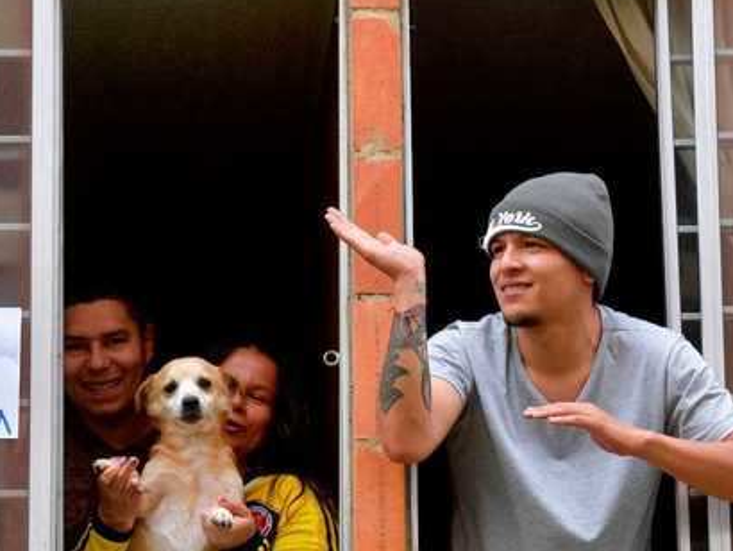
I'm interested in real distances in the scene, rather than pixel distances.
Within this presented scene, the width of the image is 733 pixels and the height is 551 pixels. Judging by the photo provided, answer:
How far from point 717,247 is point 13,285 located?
69.0 inches

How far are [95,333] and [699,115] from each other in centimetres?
184

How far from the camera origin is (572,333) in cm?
1079

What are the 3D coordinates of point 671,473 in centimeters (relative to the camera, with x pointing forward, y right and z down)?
(1040, 72, 47)

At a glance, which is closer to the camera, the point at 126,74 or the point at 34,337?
the point at 34,337

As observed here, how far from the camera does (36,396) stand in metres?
10.7

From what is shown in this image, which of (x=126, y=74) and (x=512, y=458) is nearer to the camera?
(x=512, y=458)

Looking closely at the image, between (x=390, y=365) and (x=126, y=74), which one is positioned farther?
(x=126, y=74)

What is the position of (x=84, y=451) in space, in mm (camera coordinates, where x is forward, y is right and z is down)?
(11699, -749, 469)

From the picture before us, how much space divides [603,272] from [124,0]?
1.78 m

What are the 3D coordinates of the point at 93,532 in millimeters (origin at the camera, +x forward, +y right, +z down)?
(10885, -675, 635)

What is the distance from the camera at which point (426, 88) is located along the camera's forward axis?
14951 millimetres

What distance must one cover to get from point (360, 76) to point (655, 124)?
1897mm

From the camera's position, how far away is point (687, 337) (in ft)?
35.9

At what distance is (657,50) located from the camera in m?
11.2

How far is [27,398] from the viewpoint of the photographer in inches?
422

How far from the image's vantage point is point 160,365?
41.0 ft

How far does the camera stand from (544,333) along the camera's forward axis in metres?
10.8

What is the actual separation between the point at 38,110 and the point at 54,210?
0.26 m

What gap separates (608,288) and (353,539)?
4.15 m

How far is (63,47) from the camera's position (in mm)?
11331
